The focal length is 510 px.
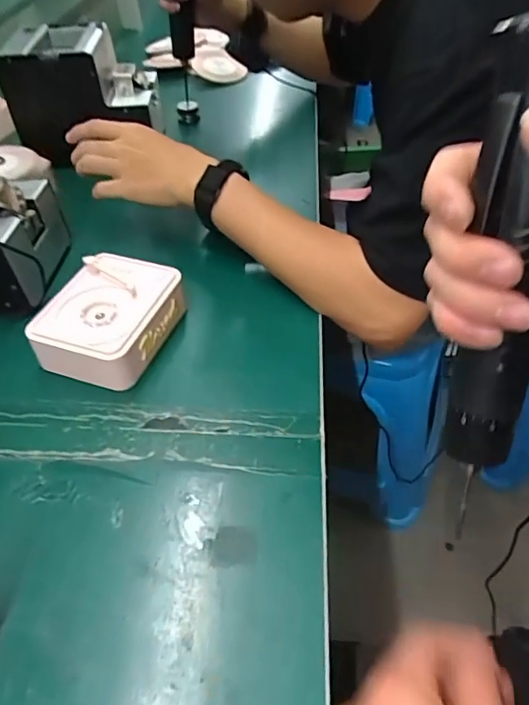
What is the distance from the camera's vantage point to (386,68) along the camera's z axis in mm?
435

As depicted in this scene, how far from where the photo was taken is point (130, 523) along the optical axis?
1.191 ft

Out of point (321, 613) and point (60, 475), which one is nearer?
point (321, 613)

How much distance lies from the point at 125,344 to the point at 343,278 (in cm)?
20.4

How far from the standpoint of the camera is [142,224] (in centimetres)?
66.2

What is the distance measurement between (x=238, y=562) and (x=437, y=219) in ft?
0.815

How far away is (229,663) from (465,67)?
0.443 metres

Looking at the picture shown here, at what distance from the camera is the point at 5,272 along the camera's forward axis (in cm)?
47.4

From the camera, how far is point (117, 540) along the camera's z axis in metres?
0.354

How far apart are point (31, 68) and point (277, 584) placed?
2.135 feet

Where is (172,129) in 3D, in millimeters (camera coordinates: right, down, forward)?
(-145, -355, 813)

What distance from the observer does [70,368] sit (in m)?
0.443

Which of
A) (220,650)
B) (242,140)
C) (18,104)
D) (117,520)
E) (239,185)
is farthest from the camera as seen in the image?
(242,140)

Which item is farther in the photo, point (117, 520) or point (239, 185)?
point (239, 185)

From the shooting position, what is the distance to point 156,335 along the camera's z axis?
461 millimetres

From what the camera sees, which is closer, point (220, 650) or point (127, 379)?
point (220, 650)

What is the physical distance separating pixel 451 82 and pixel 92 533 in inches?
16.88

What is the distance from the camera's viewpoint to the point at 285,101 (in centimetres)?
83.1

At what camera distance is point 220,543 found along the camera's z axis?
0.352m

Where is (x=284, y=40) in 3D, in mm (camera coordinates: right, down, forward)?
(28, -444, 729)

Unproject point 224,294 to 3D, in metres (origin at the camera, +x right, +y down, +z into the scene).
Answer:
(-0.044, -0.064, 0.565)

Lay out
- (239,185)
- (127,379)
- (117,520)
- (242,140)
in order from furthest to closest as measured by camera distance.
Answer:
(242,140), (239,185), (127,379), (117,520)

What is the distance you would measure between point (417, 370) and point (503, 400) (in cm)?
61.6
